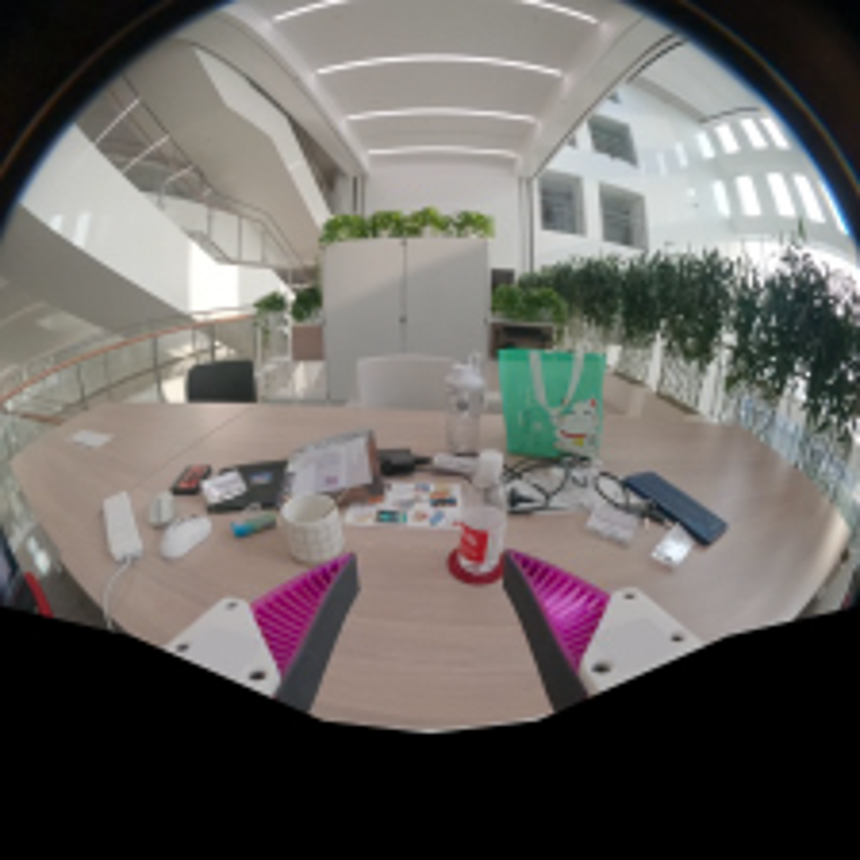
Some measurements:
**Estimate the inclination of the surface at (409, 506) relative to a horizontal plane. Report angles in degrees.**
about 4 deg

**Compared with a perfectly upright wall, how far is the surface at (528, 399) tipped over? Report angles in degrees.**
about 2 deg

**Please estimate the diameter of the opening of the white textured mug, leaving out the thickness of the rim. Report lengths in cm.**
about 7.4 cm

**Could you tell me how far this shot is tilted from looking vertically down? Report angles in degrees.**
about 68 deg

